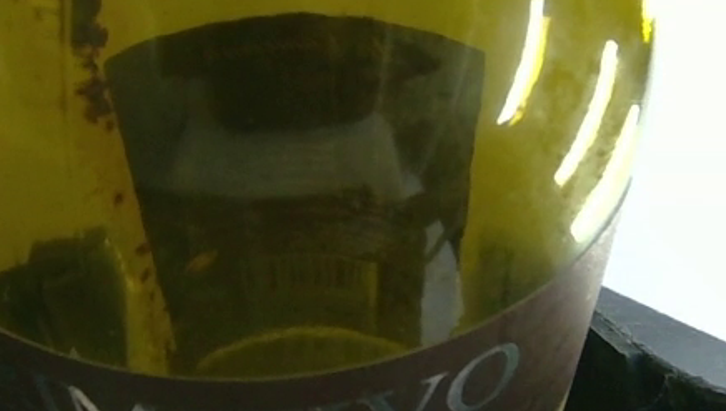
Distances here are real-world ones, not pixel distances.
(1) distance from the point at (715,265) to the point at (710,62)?
Solution: approx. 6.9in
(2) How far off is the point at (668,157) from whoever took this picture?
Solution: approx. 25.2in
(3) The point at (392,316) to the point at (442,350), how far?
Solution: approx. 0.2in
(4) What's the distance to the point at (508,205) from the camera position?
Solution: approx. 2.5in
